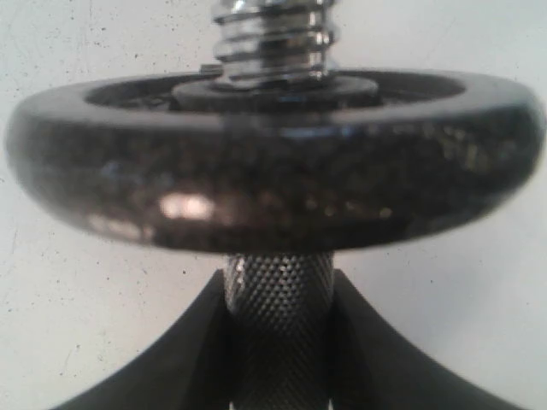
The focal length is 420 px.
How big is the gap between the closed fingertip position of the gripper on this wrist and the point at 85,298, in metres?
0.081

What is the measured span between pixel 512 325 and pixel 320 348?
149 millimetres

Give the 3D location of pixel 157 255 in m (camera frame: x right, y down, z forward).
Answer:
(-0.045, 0.027, 0.165)

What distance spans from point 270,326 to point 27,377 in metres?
0.120

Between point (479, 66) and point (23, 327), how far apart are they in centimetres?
22.1

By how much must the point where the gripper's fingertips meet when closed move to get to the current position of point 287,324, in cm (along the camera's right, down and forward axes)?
(0.1, -0.5, -3.7)

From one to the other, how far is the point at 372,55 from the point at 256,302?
146mm

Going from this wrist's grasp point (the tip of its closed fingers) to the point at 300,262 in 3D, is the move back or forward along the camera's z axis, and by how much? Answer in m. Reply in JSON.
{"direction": "back", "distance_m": 0.037}

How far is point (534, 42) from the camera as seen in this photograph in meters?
0.206

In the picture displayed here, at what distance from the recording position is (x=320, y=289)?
3.39 inches

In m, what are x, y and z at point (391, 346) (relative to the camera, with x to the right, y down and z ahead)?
(0.022, 0.029, 0.077)

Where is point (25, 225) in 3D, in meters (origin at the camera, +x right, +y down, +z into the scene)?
(-0.090, 0.014, 0.155)

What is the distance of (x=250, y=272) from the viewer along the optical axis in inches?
3.24

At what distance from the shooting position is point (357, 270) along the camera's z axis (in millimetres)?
186

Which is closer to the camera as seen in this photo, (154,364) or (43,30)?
(154,364)

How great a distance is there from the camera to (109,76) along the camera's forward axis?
0.160 m

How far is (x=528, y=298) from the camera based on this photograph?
0.199 m

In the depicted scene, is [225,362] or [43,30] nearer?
[225,362]

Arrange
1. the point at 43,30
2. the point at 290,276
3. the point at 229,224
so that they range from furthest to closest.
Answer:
the point at 43,30, the point at 290,276, the point at 229,224

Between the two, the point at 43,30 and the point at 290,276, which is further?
the point at 43,30

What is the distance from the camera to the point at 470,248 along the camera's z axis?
0.645ft

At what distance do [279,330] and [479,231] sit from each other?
0.150m

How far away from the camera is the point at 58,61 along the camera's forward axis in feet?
0.512

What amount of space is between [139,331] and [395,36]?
16.8 cm

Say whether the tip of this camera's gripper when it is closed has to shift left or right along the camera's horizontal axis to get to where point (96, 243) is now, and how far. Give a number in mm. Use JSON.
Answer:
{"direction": "left", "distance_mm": 68}

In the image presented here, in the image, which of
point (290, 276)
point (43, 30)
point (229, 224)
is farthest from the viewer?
point (43, 30)

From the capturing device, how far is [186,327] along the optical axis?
84 mm
